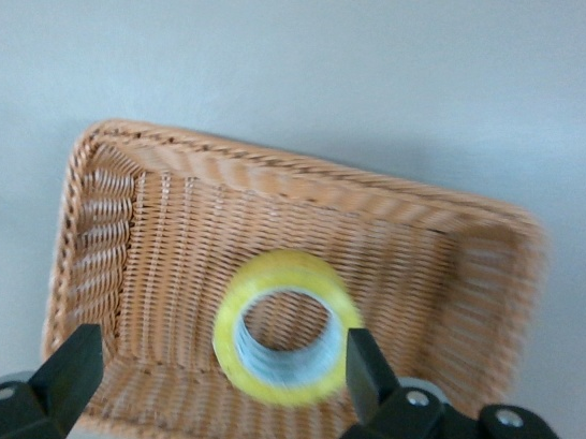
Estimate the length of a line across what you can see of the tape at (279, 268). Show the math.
Actual size ≈ 11.9 cm
Edge pixels: (265, 401), (308, 254)
Size in the image = √((308 − 265)² + (401 − 254)²) = 153 px
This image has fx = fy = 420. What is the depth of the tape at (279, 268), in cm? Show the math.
Depth = focal length × actual size / size in the image = 420 × 11.9 / 153 = 32.7 cm
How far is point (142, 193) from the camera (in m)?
0.357
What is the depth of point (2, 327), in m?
0.383
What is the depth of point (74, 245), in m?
0.309
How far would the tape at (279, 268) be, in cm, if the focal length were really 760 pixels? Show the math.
Depth = focal length × actual size / size in the image = 760 × 11.9 / 153 = 59.1 cm
